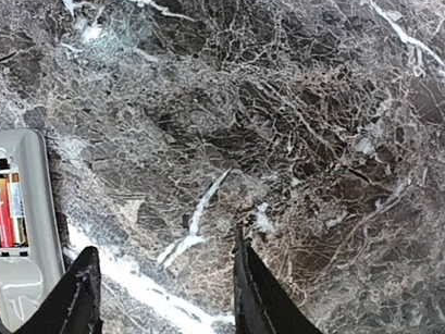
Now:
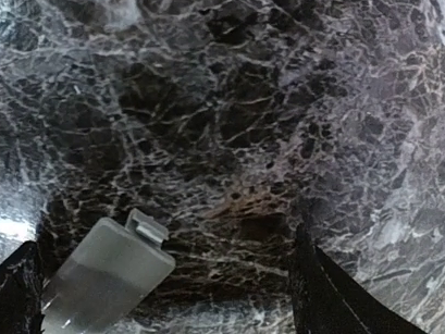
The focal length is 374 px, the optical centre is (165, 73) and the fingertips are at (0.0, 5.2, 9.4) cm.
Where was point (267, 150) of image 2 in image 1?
[324, 66]
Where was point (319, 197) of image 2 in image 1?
[337, 100]
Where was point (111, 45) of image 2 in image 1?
[287, 1]
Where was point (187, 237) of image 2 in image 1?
[280, 84]
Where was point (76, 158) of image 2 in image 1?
[255, 30]
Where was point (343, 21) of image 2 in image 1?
[371, 39]
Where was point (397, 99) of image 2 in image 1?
[384, 82]
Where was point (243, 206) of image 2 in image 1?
[307, 83]
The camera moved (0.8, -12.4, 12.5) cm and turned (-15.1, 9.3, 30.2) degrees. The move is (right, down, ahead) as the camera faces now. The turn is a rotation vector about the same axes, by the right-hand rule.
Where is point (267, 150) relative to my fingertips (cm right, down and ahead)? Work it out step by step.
Same point in image 1: (324, 66)
Lens distortion: too large to triangulate
Depth by eye ~ 9.7 cm
Right of the camera ~ 2.8 cm
Down from the camera ~ 2.1 cm
From the fingertips = (right, down, depth) - fingertips = (2.8, 2.1, 9.7) - (0.0, 5.2, 9.4) = (2.8, -3.1, 0.3) cm
Between the fingers? no
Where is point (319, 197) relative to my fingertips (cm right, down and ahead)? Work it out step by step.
Same point in image 1: (337, 100)
Lens distortion: too large to triangulate
Depth by eye ~ 9.8 cm
Right of the camera ~ 4.5 cm
Down from the camera ~ 3.6 cm
From the fingertips = (right, down, depth) - fingertips = (4.5, 3.6, 9.8) - (0.0, 5.2, 9.4) = (4.5, -1.6, 0.4) cm
Between the fingers? maybe
